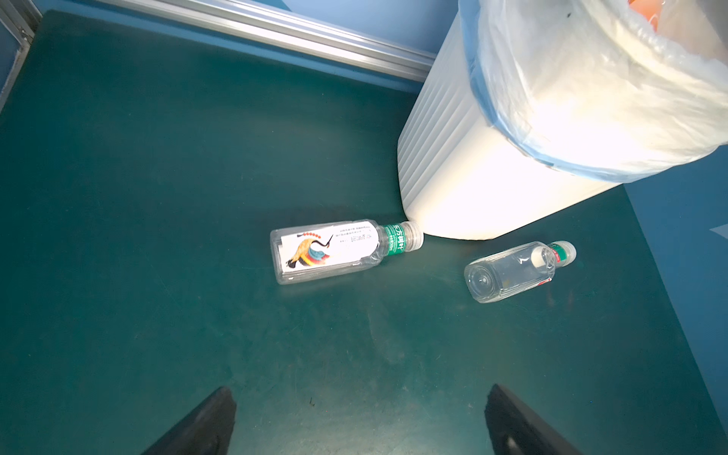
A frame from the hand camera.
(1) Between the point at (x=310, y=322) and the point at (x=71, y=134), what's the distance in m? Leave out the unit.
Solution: 0.369
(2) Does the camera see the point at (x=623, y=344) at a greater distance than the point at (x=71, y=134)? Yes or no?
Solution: yes
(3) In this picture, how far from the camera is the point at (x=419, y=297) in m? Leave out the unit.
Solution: 0.377
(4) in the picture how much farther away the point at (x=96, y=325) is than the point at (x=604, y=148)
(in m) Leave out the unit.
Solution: 0.068
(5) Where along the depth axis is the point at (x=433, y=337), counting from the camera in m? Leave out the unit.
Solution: 0.365
